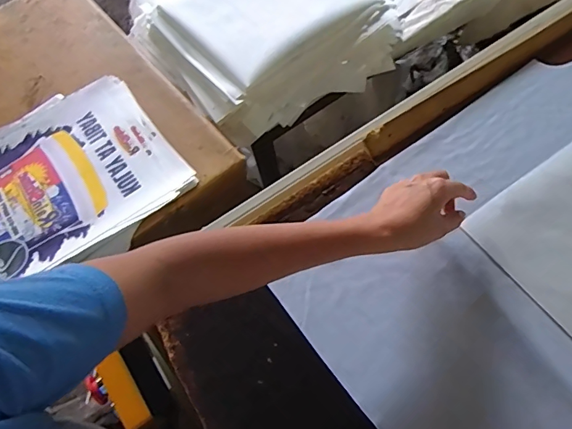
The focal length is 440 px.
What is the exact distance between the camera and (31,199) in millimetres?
775

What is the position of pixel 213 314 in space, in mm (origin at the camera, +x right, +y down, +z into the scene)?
(-84, 116, 511)

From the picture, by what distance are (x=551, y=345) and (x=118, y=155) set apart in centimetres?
72.1

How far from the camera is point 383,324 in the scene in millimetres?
495

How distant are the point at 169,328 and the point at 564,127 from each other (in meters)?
0.56

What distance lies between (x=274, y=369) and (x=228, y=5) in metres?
0.74

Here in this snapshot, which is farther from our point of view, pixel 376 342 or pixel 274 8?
pixel 274 8

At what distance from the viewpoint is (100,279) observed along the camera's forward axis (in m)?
0.30

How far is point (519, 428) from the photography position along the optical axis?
1.498 ft

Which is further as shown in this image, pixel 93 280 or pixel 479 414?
pixel 479 414

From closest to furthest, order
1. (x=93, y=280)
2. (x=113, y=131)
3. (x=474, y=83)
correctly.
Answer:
1. (x=93, y=280)
2. (x=474, y=83)
3. (x=113, y=131)

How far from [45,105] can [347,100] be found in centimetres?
86.8

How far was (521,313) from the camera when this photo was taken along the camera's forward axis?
0.49 metres

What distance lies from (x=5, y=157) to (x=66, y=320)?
2.338 feet

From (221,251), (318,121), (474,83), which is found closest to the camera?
(221,251)

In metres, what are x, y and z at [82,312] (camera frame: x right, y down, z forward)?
(-0.126, 0.060, 0.272)

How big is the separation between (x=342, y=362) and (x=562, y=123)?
0.42 m

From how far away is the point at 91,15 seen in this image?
0.99 meters

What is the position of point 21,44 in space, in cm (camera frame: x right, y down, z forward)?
(-58.8, -37.9, 98.1)

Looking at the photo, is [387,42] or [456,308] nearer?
[456,308]

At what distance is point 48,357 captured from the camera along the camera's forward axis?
241mm

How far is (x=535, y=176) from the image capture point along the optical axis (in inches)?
21.61

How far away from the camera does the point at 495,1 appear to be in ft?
3.32
